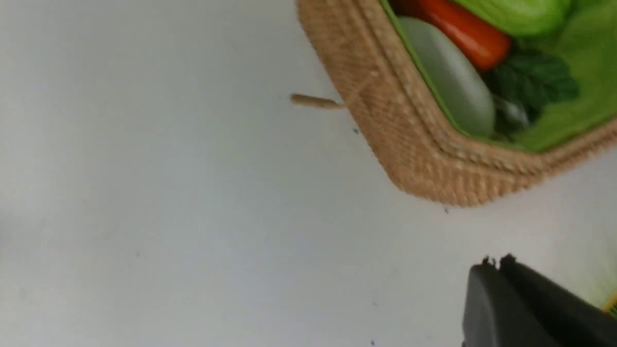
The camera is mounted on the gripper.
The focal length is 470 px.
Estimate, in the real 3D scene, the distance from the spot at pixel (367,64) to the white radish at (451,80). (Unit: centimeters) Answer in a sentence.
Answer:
The distance from the spot at pixel (367,64) to the white radish at (451,80) is 7.2 cm.
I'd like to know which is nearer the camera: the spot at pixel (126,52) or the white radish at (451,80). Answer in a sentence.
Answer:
Comparing how far the spot at pixel (126,52) and the white radish at (451,80) are from the camera, the nearer is the white radish at (451,80).
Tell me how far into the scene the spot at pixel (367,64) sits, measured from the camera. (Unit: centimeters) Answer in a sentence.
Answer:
The distance between the lens and the spot at pixel (367,64) is 30.4 cm.
